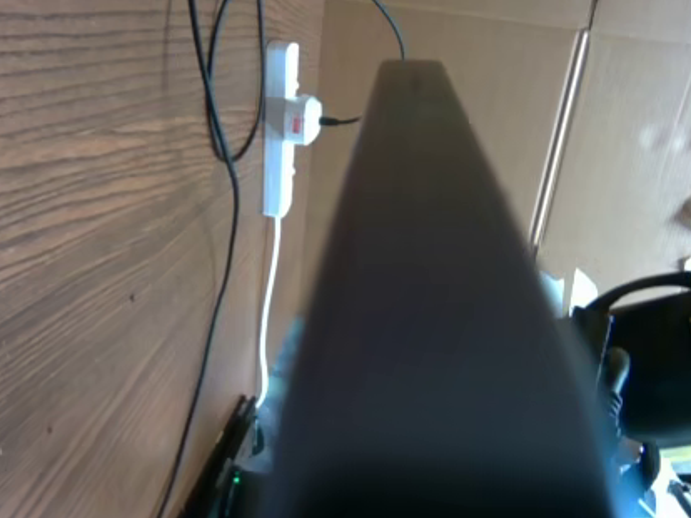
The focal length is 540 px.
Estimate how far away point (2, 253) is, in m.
0.224
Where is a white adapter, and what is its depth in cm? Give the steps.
Pixel: (292, 111)
Opposite edges: (266, 130), (317, 130)
Apparent span = 317 - 266 = 51 px
Physical span ≈ 5.9 cm
Distance = focal length * physical span / apparent span = 540 * 5.9 / 51 = 62.5 cm
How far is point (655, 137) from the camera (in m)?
0.935
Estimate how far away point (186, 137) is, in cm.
40.1
